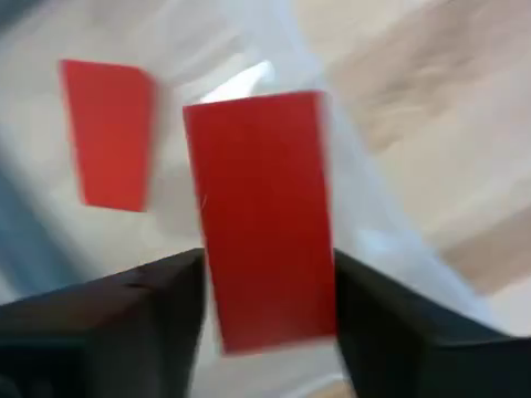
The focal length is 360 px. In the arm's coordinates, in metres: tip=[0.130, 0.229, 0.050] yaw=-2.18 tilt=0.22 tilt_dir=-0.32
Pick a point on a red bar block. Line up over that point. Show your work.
Red bar block: at (258, 199)
Going straight down, the gripper lands at: (263, 264)
Offset right in the image ≈ -0.002 m
Offset up in the image ≈ 0.023 m
Image right, in the arm's axes = (cos(yaw), sin(yaw)) = (cos(-2.18), sin(-2.18)) = (-0.572, -0.820)
Image up, in the arm's axes = (-sin(yaw), cos(yaw)) = (0.820, -0.572)
Move = offset right · image right + offset up · image up = -0.002 · (-0.572, -0.820) + 0.023 · (0.820, -0.572) = (0.020, -0.012) m
Target = tip + move = (0.130, 0.229) + (0.020, -0.012) = (0.150, 0.217) m
Length of the move = √(0.020² + (-0.012)²) = 0.023 m
Lined up to begin with (within 0.02 m)? 0.023 ≥ 0.02, so no
